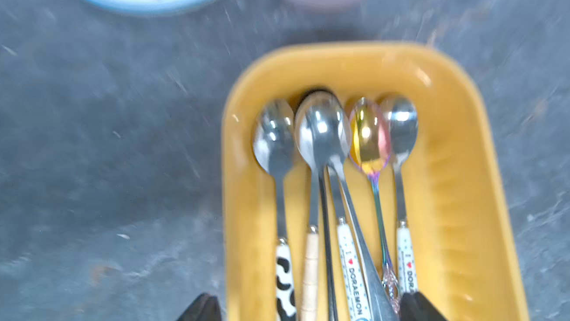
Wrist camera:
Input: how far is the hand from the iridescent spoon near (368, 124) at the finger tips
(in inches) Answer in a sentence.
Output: I estimate 6.0 inches.
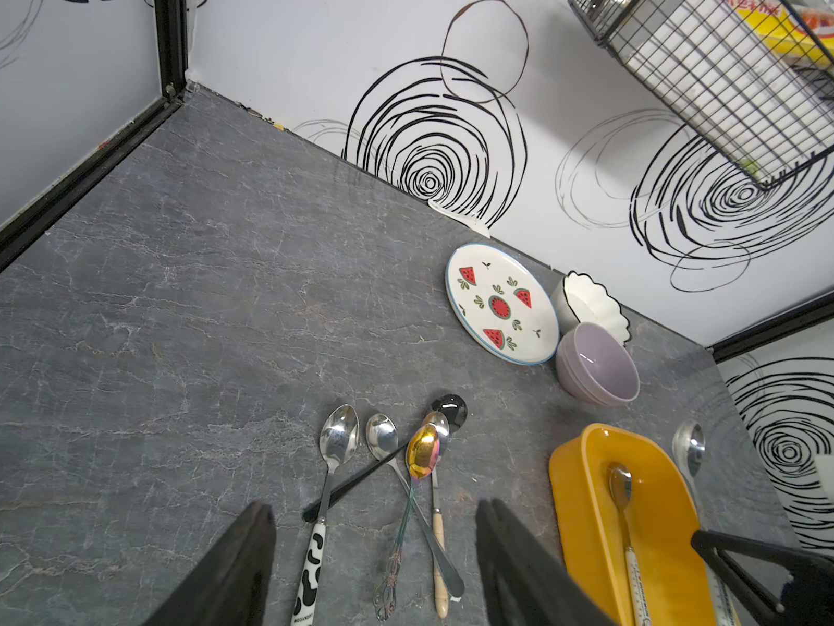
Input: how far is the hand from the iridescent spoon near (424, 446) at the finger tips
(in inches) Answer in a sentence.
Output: I estimate 11.2 inches.
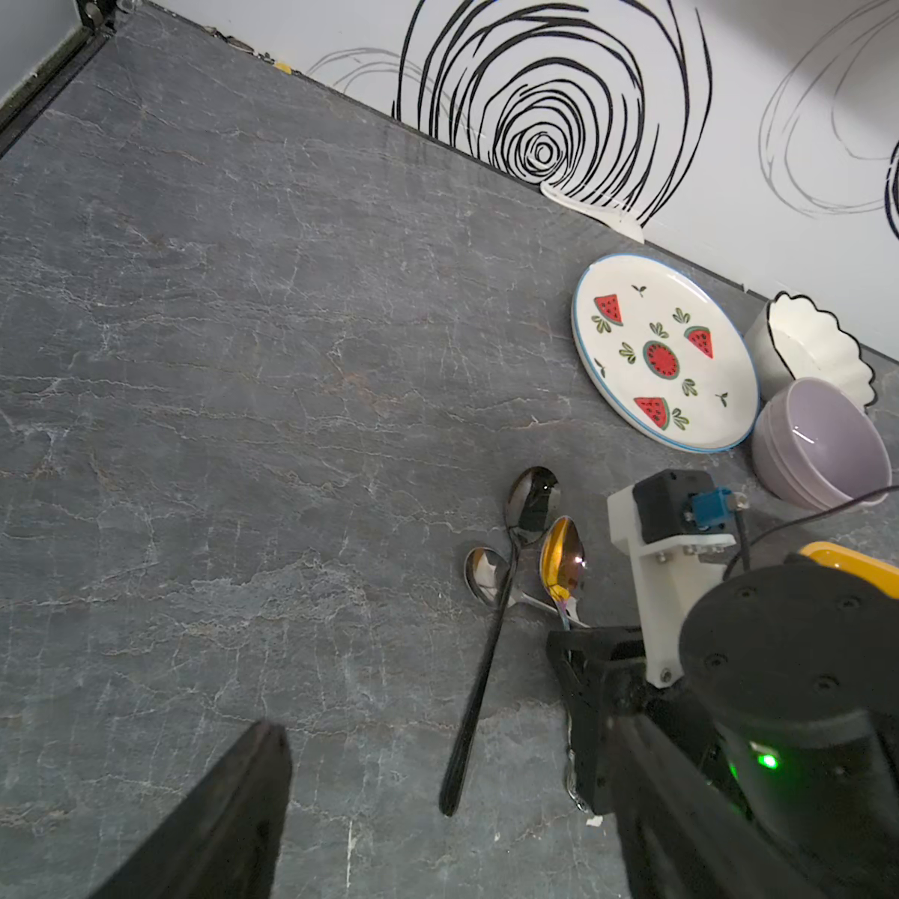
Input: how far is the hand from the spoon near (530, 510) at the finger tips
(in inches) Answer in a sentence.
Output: I estimate 10.3 inches.
